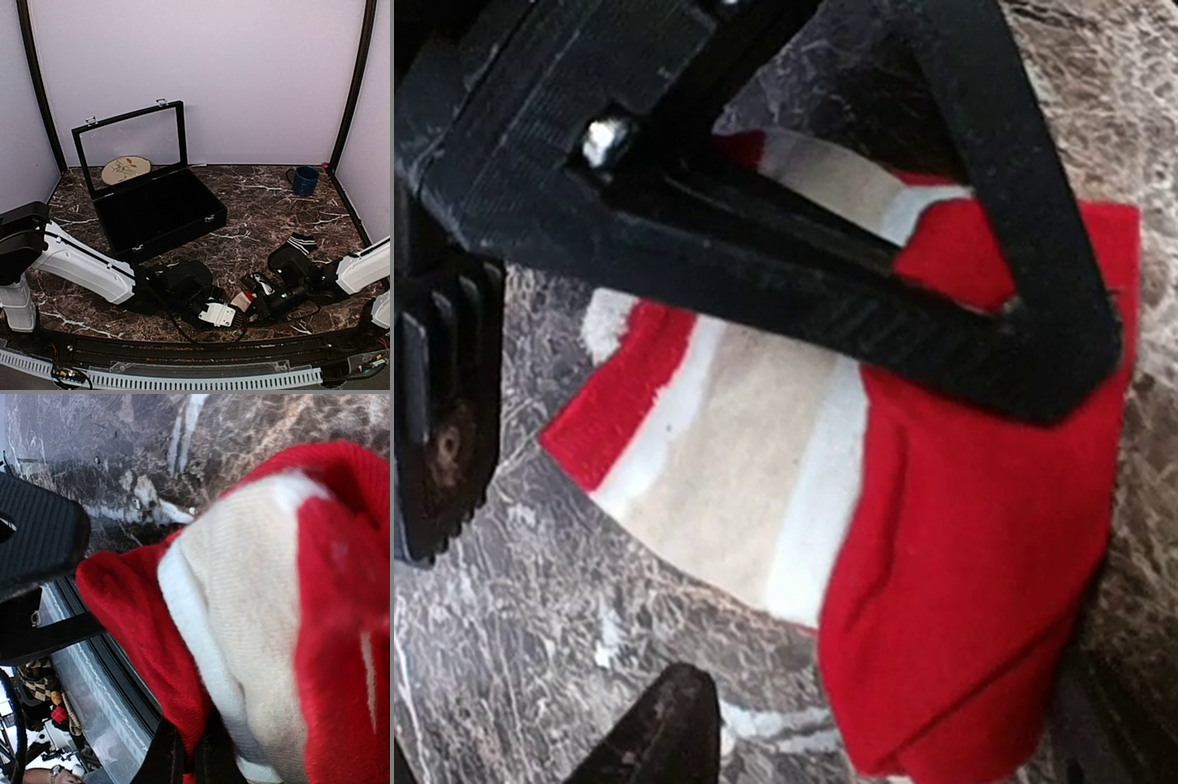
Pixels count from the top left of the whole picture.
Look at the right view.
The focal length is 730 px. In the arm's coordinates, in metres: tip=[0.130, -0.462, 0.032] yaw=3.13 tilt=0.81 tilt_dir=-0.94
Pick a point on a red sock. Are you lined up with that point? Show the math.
Red sock: pixel (950, 539)
Spot straight below the gripper: (884, 693)
Error right in the image ≈ 0.012 m
Error up in the image ≈ 0.023 m
Image right, in the arm's axes = (cos(yaw), sin(yaw)) = (cos(3.13), sin(3.13)) = (-1.000, 0.012)
Image up, in the arm's axes = (-sin(yaw), cos(yaw)) = (-0.012, -1.000)
Move = error right × image right + error up × image up = 0.012 × (-1.000, 0.012) + 0.023 × (-0.012, -1.000) = (-0.012, -0.023) m
Goal = tip + move = (0.130, -0.462) + (-0.012, -0.023) = (0.118, -0.485) m
Distance to move = √((-0.012)² + (-0.023)²) = 0.026 m
Lined up (within 0.02 m)? 0.026 ≥ 0.02, so no
